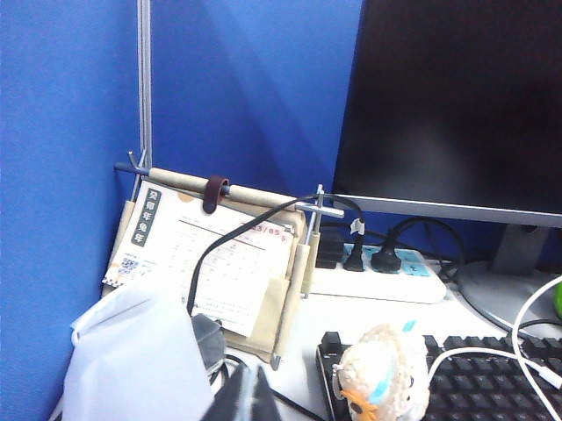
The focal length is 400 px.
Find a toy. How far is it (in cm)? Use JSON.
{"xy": [381, 372], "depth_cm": 27.0}
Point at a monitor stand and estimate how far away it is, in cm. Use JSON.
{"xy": [496, 288], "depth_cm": 54.4}
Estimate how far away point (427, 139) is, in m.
0.415
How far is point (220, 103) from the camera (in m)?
0.538
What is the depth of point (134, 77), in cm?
48.8
